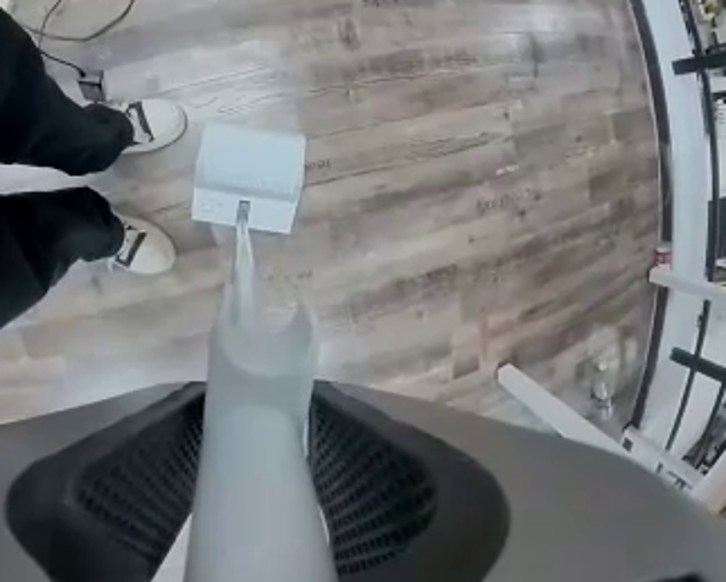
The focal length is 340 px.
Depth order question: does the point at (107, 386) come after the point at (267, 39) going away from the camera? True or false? True.
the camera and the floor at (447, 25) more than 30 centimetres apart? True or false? True.
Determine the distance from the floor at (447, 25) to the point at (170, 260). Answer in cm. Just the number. 95.6
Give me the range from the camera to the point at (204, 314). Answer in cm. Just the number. 80.0
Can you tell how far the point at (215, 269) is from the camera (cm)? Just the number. 77.2
